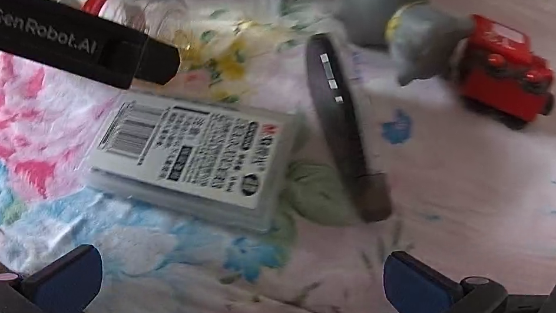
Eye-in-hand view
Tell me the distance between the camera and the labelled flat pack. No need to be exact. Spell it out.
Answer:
one hundred eighty-one millimetres
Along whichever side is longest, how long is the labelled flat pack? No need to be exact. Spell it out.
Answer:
eighty-four millimetres
